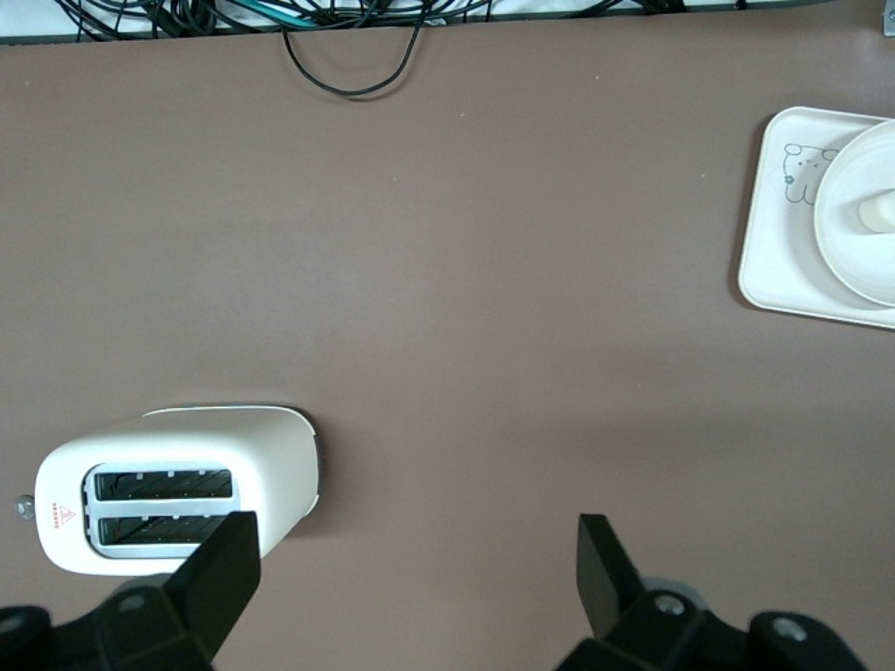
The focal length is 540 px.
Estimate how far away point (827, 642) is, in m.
0.094
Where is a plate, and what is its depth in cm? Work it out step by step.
Location: (859, 255)
Endpoints: (854, 140), (854, 291)
Span in pixels = 291 − 140 = 151 px
Real span ≈ 16.1 cm
Depth = focal length × real span / span in pixels = 540 × 16.1 / 151 = 57.6 cm
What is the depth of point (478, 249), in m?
0.612
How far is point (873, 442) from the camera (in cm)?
59.7
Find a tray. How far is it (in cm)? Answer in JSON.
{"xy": [785, 271], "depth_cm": 59.1}
